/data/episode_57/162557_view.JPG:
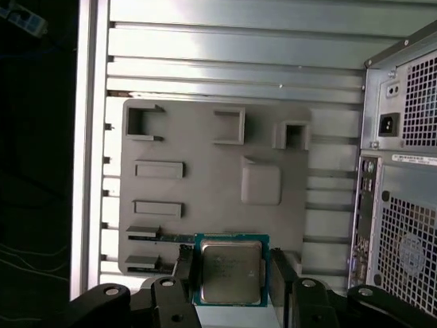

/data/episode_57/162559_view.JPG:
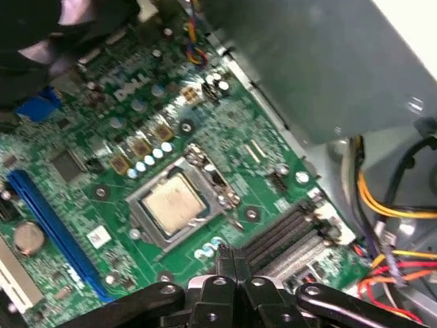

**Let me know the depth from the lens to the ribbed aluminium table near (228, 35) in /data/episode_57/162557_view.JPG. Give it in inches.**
~14.3 inches

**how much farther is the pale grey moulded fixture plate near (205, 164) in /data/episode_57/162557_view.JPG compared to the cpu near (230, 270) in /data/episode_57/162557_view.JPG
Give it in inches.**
~8.3 inches

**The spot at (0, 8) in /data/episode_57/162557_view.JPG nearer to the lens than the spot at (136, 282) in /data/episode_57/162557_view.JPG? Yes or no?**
no

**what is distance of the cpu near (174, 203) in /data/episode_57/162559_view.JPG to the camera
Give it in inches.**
~8.5 inches

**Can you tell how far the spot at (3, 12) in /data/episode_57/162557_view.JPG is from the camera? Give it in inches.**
~46.3 inches

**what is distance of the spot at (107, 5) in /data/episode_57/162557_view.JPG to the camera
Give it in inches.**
~14.3 inches

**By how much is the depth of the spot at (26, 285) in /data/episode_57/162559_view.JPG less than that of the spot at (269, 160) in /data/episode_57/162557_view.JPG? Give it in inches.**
6.1 inches

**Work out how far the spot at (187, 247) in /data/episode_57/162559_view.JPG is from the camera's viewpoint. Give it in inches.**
~8.6 inches

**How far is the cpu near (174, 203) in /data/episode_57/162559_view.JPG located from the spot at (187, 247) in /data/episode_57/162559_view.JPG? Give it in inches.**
~1.3 inches

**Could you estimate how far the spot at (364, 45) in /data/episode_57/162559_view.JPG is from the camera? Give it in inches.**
~3.7 inches

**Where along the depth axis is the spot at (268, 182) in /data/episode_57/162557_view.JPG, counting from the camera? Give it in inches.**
~8.9 inches

